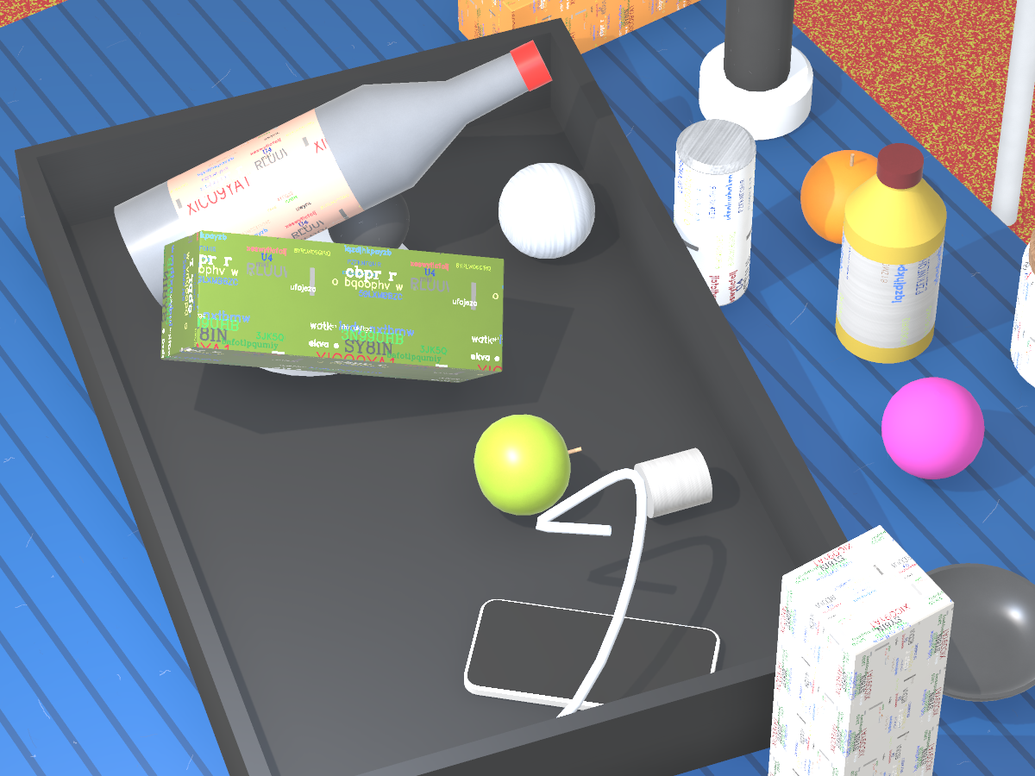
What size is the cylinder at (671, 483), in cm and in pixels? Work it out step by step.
Real size ≈ 4.3 cm
Opposite edges: (646, 490), (708, 473)
Apparent size = √((708 - 646)² + (490 - 473)²) = 64 px
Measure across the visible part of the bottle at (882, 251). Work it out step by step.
Real size ≈ 6.6 cm
Opposite edges: (842, 248), (941, 257)
Apparent size = √((941 - 842)² + (257 - 248)²) = 99 px
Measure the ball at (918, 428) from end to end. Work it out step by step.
Real size ≈ 6.5 cm
Opposite edges: (881, 428), (983, 428)
Apparent size = 983 - 881 = 102 px
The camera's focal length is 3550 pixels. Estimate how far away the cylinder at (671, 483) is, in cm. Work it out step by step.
Distance = focal length × real size / apparent size = 3550 × 4.3 / 64 = 238.5 cm
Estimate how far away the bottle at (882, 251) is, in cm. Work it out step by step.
Distance = focal length × real size / apparent size = 3550 × 6.6 / 99 = 236.7 cm
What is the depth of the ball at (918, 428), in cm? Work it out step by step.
Distance = focal length × real size / apparent size = 3550 × 6.5 / 102 = 226.2 cm
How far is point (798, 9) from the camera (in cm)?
399.8
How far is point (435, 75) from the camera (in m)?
2.51
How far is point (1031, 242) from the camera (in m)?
2.33
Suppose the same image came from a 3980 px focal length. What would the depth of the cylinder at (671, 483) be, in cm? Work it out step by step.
Distance = focal length × real size / apparent size = 3980 × 4.3 / 64 = 267.4 cm
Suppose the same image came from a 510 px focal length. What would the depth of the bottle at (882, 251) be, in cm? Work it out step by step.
Distance = focal length × real size / apparent size = 510 × 6.6 / 99 = 34.0 cm
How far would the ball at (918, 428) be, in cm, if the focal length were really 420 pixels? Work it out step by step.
Distance = focal length × real size / apparent size = 420 × 6.5 / 102 = 26.8 cm
